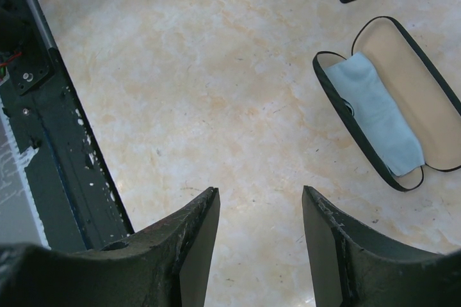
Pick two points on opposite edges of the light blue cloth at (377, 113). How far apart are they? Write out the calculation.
Physical size ≈ 13.1 cm
Edges: (343, 61), (413, 169)
Apparent size = √((413 - 343)² + (169 - 61)²) = 129 px
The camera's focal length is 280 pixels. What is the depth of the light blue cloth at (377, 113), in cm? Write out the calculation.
Depth = focal length · physical size / apparent size = 280 · 13.1 / 129 = 28.4 cm
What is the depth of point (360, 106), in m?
0.289
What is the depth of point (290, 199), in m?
0.307
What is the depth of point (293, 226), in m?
0.302
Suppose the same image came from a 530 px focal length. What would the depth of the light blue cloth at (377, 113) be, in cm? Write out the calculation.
Depth = focal length · physical size / apparent size = 530 · 13.1 / 129 = 53.8 cm
